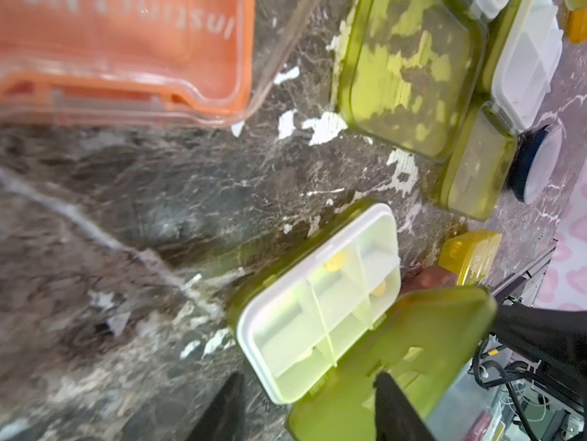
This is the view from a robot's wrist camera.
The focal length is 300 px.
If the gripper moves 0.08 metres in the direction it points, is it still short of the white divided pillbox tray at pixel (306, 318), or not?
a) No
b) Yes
a
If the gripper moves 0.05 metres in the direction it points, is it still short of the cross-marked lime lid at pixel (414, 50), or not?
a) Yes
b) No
a
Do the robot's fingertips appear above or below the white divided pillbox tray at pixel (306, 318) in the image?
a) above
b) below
b
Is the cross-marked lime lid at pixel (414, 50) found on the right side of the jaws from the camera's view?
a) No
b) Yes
b
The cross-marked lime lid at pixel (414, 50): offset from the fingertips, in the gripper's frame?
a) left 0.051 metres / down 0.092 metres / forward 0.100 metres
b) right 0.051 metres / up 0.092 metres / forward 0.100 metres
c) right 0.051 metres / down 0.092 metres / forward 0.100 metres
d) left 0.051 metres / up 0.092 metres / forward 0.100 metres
b
